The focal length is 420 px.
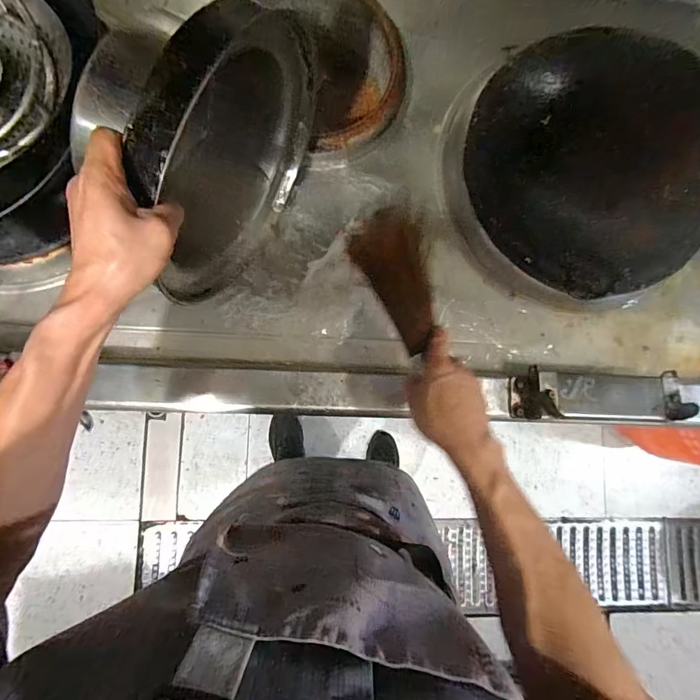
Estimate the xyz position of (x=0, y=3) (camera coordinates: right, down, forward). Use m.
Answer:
(-0.445, -0.443, 0.541)

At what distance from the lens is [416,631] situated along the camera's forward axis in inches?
10.00

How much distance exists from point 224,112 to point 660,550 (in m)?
1.783

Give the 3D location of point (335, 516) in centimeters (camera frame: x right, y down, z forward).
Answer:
(-1.5, 17.0, 43.3)

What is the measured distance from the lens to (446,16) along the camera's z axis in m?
0.714

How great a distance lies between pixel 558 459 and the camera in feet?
4.654

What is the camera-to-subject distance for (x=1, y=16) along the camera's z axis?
56.2 cm

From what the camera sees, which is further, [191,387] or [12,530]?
[191,387]

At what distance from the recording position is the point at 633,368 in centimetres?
66.2

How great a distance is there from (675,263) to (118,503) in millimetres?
1483

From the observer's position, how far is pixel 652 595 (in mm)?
1403

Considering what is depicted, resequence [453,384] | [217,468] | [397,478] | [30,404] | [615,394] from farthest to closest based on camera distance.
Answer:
[217,468], [397,478], [615,394], [453,384], [30,404]

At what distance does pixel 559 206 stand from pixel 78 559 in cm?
152.6

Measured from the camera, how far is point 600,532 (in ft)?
4.674

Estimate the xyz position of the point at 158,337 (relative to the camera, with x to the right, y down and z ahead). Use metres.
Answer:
(-0.276, -0.018, 0.613)

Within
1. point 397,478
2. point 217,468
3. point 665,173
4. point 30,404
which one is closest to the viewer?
point 30,404

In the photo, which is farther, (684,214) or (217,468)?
(217,468)

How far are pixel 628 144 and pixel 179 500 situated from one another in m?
1.380

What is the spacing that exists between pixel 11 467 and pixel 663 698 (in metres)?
1.932

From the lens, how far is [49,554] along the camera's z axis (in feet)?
4.084

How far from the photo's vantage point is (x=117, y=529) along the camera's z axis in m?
1.289

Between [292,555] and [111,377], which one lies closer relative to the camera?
[292,555]

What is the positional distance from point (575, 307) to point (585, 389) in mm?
155
